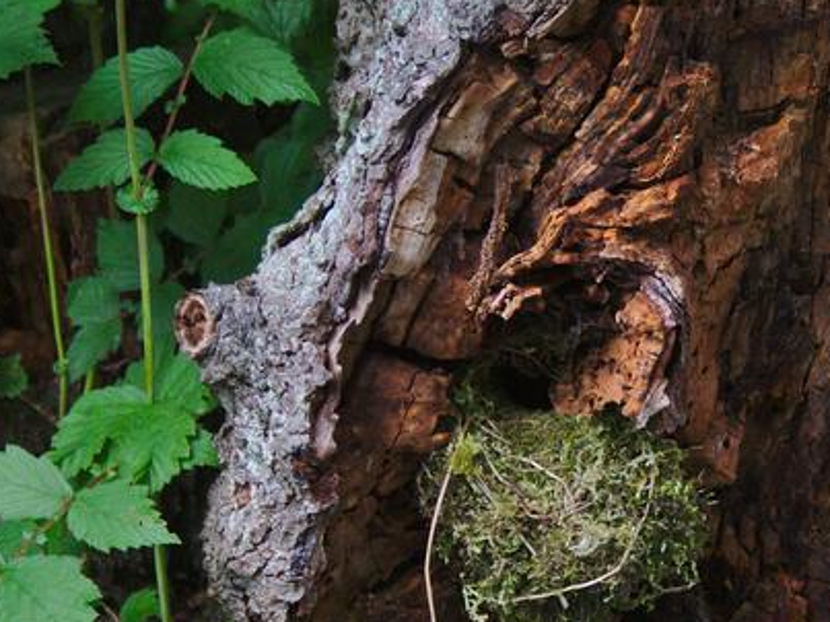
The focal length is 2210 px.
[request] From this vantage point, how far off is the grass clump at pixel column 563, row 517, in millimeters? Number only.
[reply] 838
